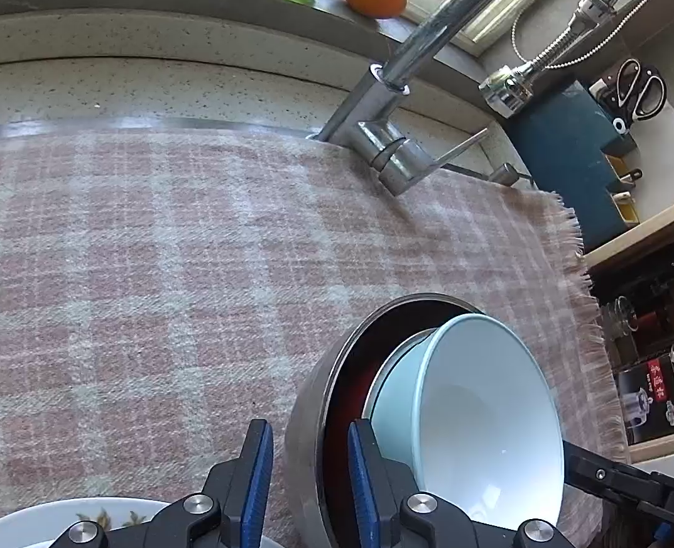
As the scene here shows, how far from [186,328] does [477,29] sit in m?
0.650

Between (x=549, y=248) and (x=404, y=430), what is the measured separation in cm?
46.4

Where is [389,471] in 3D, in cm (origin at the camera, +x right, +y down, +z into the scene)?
(1.4, 4.7, 8.5)

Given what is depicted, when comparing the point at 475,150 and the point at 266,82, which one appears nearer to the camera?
the point at 266,82

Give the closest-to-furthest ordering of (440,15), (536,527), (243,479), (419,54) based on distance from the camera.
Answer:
(536,527), (243,479), (440,15), (419,54)

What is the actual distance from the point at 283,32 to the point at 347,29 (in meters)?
0.071

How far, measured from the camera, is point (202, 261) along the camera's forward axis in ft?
0.642

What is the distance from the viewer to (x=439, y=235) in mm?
324

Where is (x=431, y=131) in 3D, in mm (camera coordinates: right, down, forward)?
(131, -199, 498)

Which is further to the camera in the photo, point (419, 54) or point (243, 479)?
point (419, 54)

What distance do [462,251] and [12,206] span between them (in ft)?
1.111

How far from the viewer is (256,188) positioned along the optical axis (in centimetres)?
24.3

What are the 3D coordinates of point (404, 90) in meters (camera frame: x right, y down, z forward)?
(0.052, -0.142, 0.270)

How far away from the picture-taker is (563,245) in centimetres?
46.5

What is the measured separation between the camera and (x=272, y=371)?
7.41 inches

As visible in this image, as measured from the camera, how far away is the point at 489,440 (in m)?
0.148

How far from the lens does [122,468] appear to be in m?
0.129

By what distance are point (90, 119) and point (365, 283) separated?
240 mm

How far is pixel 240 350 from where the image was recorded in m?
0.184

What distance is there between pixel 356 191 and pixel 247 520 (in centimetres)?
25.5

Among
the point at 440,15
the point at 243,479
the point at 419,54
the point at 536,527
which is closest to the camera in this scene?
the point at 536,527

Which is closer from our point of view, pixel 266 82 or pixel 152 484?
pixel 152 484

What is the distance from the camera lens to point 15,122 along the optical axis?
198 mm
